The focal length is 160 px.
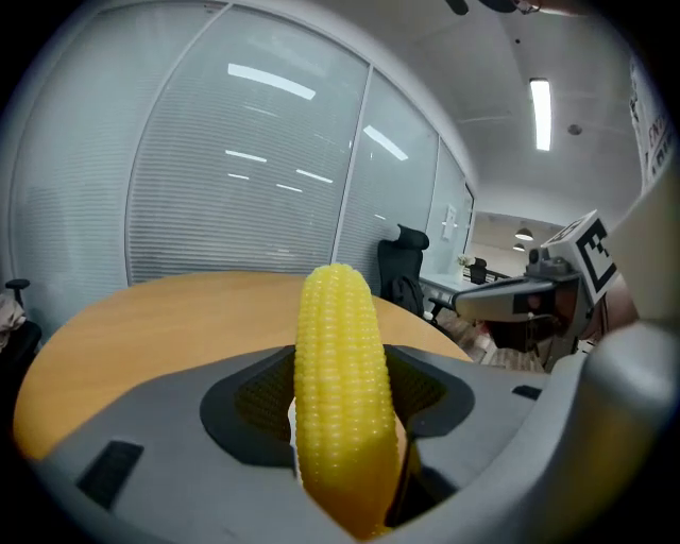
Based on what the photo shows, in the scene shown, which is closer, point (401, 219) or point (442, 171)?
point (401, 219)

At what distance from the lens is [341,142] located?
2.547 feet

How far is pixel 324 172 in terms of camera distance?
2.563 feet

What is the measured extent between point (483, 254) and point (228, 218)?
4.55 metres

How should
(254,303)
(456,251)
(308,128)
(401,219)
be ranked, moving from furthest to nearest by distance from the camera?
(456,251)
(401,219)
(308,128)
(254,303)

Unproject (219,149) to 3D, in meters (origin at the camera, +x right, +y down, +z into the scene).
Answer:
(-0.502, -0.507, 0.482)

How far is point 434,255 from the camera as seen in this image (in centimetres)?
176.9

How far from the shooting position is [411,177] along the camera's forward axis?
1184 mm

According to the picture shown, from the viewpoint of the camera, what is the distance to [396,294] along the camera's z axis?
1.02 meters

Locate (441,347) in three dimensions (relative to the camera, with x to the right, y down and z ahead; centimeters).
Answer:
(27.6, 21.1, 36.4)

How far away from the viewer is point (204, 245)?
0.57 meters

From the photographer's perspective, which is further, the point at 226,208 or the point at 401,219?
the point at 401,219

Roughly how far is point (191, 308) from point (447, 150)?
2.57 m

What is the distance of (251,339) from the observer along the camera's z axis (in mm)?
279

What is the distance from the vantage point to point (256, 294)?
485 millimetres

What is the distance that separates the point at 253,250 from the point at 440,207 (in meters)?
1.91

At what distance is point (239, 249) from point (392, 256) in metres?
0.98

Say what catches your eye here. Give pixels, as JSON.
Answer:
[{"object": "corn cob", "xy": [338, 372]}]
